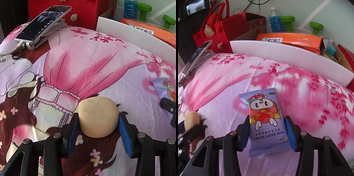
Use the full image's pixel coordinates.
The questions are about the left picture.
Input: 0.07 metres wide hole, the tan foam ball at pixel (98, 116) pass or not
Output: yes
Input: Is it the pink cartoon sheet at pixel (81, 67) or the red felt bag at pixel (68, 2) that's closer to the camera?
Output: That would be the pink cartoon sheet.
